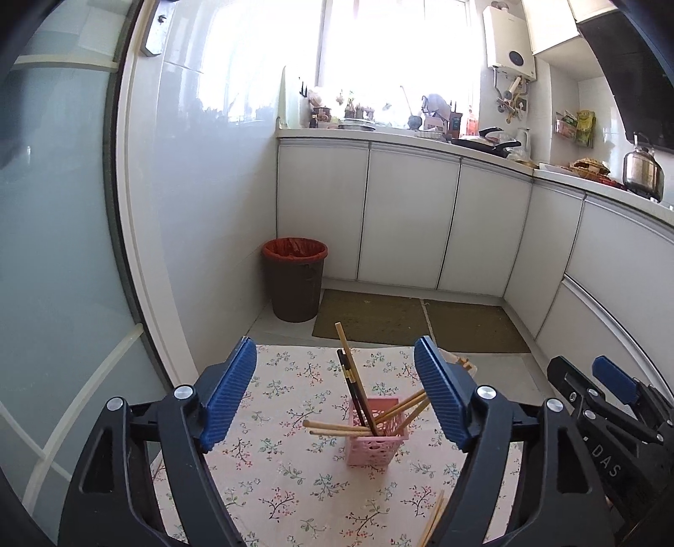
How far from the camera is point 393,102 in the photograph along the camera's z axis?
1379 mm

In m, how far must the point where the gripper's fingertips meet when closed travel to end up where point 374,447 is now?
0.260

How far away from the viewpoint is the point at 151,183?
0.898 ft

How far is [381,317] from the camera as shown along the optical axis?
113.6 centimetres

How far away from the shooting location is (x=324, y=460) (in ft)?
1.068

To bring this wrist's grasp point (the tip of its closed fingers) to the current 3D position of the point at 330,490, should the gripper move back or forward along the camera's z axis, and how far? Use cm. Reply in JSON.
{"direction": "forward", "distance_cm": 14.7}

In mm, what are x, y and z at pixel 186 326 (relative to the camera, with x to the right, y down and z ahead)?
(-383, 132, 574)

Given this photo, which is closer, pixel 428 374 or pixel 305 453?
pixel 428 374

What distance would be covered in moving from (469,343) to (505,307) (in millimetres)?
419

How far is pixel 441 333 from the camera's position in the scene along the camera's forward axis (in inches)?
41.20

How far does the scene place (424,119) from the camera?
1345 mm

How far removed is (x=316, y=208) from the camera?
112.3 centimetres

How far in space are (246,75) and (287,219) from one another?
2.198 feet

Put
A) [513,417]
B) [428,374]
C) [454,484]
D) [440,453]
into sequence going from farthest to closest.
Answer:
[440,453] > [454,484] > [428,374] > [513,417]

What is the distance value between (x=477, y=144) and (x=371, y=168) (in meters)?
0.577

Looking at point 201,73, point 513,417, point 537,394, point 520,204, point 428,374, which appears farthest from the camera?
point 520,204

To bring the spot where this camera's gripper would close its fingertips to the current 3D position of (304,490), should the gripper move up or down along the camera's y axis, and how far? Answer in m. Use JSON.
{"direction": "down", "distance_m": 0.273}

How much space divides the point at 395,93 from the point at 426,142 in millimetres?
774

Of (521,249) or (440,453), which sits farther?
(521,249)

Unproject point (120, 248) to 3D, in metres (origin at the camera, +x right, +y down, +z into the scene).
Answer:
(-0.275, -0.034, 0.244)

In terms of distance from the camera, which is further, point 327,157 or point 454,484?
point 327,157

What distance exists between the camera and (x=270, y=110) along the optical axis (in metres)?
0.859

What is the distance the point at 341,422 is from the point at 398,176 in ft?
3.105

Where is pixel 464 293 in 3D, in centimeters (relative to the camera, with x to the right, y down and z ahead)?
(65.8, 9.7, 122.9)

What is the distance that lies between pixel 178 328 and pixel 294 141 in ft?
2.999

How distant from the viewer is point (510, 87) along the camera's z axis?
1048 millimetres

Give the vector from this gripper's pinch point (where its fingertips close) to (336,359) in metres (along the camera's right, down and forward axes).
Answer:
(0.000, 0.142, 0.394)
